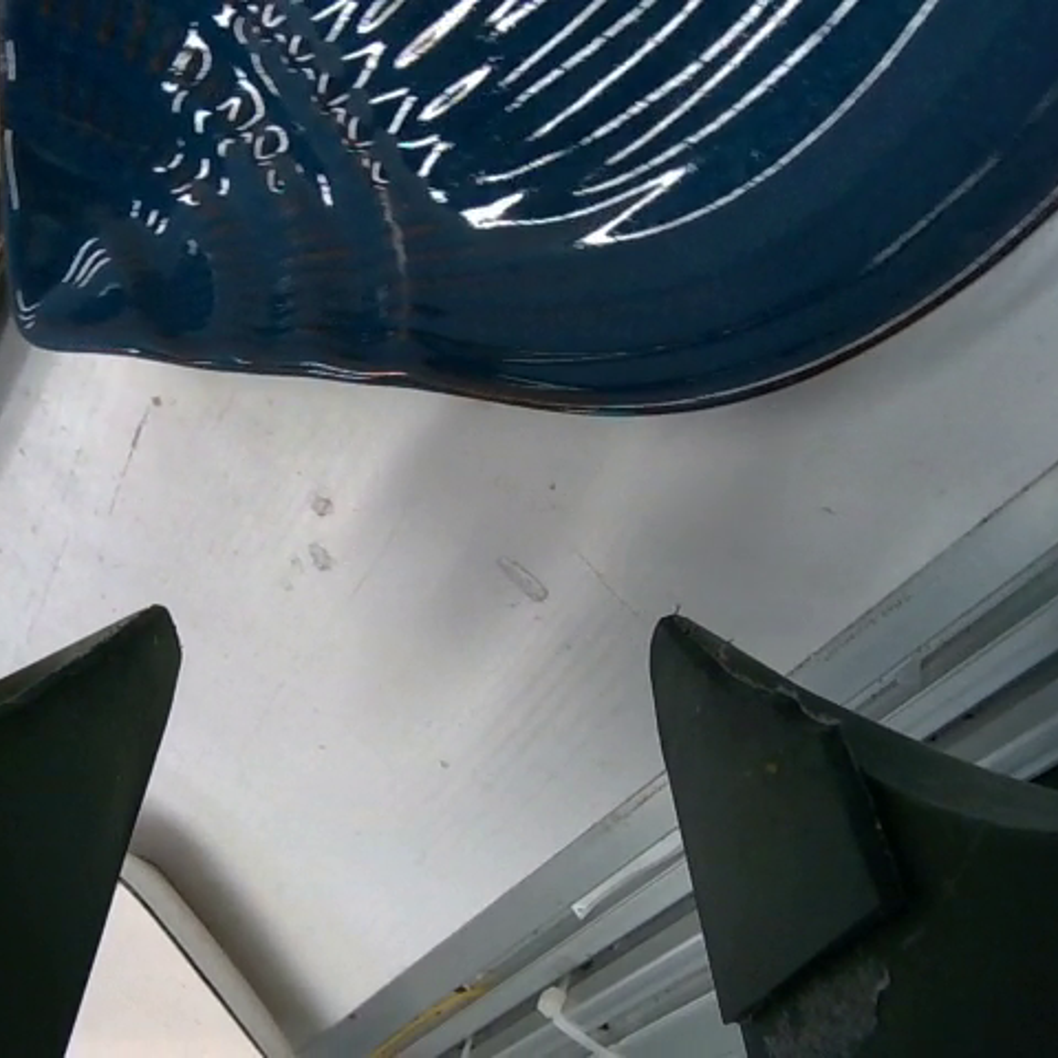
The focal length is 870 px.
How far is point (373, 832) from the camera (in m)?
0.262
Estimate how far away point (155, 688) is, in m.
0.140
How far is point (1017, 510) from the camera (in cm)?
15.5
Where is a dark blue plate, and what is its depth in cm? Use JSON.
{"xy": [549, 203], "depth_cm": 14.3}
